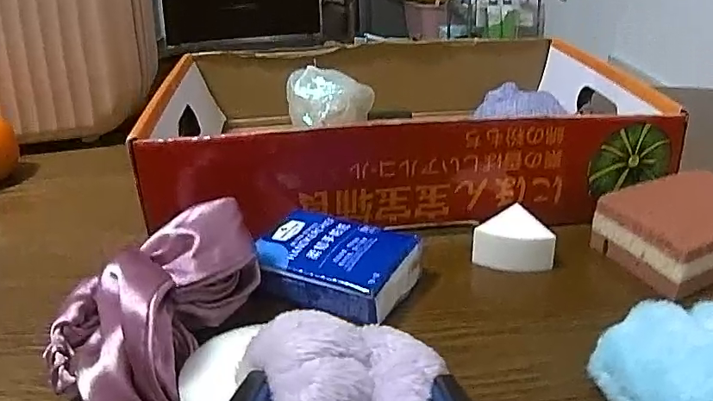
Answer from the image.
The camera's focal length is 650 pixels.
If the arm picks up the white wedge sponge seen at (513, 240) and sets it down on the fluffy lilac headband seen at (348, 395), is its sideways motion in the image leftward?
Yes

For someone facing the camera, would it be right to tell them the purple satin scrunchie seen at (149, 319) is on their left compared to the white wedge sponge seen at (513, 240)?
No

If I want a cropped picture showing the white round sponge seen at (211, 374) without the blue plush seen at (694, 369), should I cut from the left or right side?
Right

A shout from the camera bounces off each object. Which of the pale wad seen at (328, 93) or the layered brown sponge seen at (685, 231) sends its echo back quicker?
The layered brown sponge

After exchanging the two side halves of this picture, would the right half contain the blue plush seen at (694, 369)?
No

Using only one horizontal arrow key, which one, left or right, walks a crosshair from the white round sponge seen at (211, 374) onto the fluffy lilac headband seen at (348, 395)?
Right

